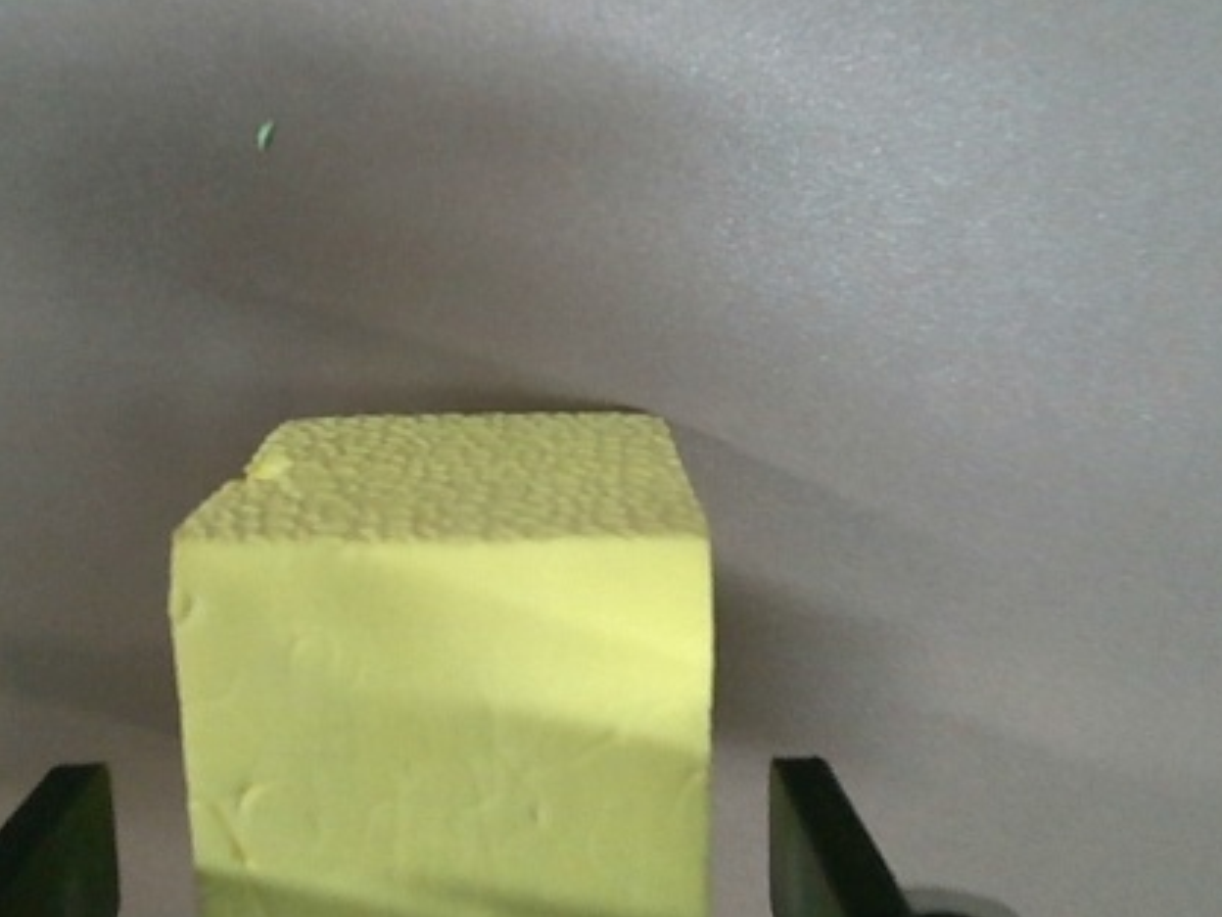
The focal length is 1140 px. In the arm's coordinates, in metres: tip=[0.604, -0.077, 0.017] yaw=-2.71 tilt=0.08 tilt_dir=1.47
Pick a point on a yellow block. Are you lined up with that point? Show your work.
Yellow block: pixel (447, 724)
Spot straight below the gripper: (443, 777)
Gap right in the picture ~ 0.005 m
Gap up in the picture ~ 0.028 m
Picture right, in the arm's axes = (cos(yaw), sin(yaw)) = (cos(-2.71), sin(-2.71)) = (-0.908, -0.418)
Picture up, in the arm's axes = (-sin(yaw), cos(yaw)) = (0.418, -0.908)
Move = gap right * picture right + gap up * picture up = 0.005 * (-0.908, -0.418) + 0.028 * (0.418, -0.908) = (0.007, -0.028) m
Target = tip + move = (0.604, -0.077) + (0.007, -0.028) = (0.611, -0.105) m
Distance to move = sqrt(0.007**2 + (-0.028)**2) = 0.029 m
Lined up (within 0.02 m)? 0.029 >= 0.02, so no
